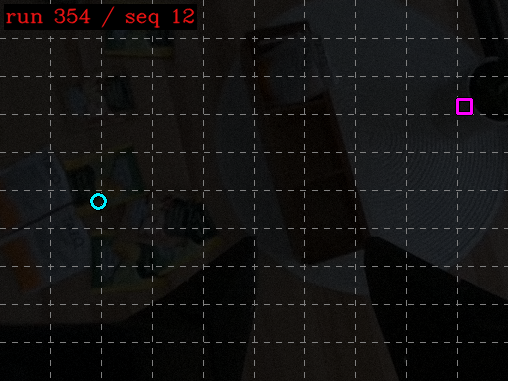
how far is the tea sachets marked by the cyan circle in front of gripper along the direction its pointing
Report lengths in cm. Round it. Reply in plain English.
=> About 24cm along the axis.
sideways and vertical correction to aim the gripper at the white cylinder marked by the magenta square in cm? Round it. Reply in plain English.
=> Move 18cm to the right and 1cm up to align with the white cylinder marked by the magenta square.
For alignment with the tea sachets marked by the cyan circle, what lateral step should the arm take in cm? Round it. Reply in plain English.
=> About 21cm to the left, I think.
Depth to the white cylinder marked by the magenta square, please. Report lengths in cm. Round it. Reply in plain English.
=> Approximately 37cm.
